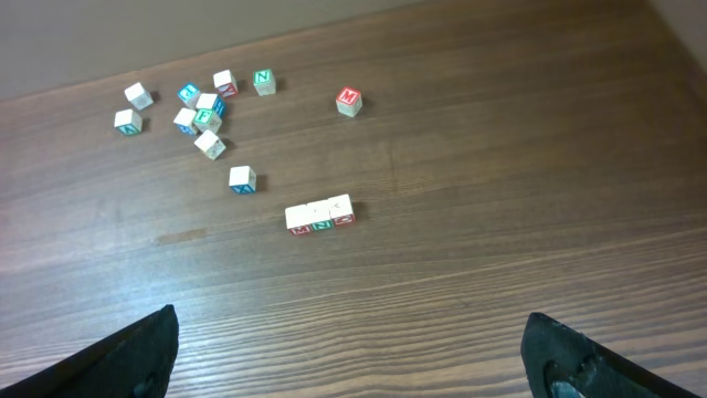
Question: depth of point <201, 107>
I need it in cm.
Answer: That's 59.8 centimeters.

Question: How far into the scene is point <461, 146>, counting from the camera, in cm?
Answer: Close to 53.3 centimeters.

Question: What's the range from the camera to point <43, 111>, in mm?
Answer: It's 693 millimeters away.

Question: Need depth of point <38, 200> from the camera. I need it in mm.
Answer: Estimated at 600 millimeters.

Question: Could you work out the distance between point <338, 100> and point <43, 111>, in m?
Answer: It's about 0.595 meters.

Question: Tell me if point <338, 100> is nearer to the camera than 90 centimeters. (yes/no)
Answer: Yes

